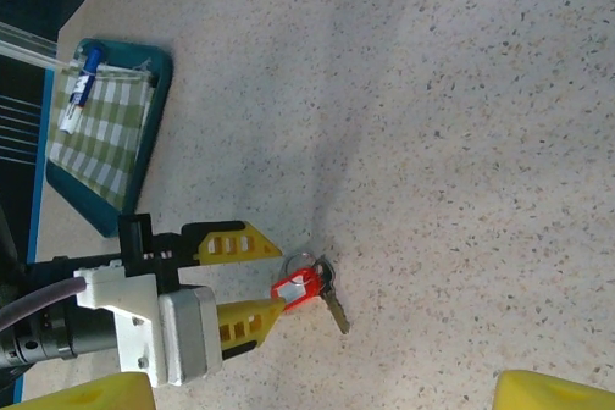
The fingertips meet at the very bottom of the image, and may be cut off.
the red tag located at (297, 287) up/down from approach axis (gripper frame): 111 mm down
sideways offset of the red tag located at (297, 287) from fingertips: 15 mm to the left
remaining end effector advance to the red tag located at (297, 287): 198 mm
